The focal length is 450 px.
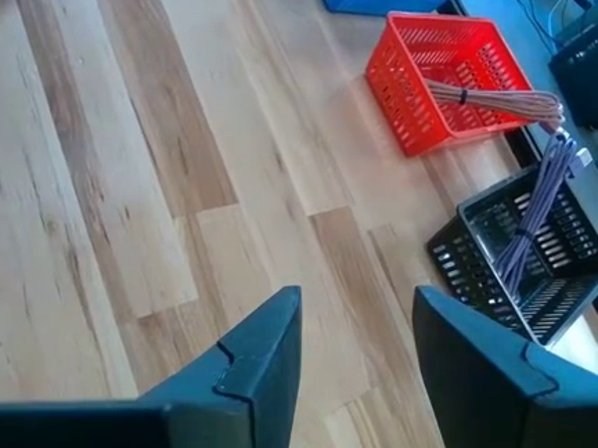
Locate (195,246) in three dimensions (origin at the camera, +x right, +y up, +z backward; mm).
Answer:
(-59, -13, -262)

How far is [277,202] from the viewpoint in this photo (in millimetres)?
299

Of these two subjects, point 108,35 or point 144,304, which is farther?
point 108,35

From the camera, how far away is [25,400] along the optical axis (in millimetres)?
200

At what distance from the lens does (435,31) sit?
38.9 centimetres

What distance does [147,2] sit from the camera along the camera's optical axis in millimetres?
312

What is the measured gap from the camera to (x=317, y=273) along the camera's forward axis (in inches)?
11.54

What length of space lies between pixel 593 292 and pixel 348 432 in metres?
0.223

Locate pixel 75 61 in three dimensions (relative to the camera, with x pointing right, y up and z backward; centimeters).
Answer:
(-13.2, 9.6, -27.1)

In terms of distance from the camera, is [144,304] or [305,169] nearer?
[144,304]

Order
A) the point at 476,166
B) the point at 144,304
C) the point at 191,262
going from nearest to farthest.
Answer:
the point at 144,304
the point at 191,262
the point at 476,166

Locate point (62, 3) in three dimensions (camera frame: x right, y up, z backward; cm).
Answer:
(-14.5, 13.6, -28.1)

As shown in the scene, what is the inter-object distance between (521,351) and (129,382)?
199mm

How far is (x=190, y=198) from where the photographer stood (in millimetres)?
272

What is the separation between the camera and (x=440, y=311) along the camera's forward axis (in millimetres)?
86

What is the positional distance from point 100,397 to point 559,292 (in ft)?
1.131

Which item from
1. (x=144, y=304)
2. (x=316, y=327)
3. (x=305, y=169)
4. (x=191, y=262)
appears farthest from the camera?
(x=305, y=169)

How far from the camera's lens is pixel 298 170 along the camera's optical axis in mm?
318

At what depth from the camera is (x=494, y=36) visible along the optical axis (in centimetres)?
41.7

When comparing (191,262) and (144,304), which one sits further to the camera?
(191,262)

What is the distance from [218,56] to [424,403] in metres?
0.279

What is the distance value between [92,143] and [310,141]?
0.148m

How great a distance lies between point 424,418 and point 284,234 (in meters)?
0.151
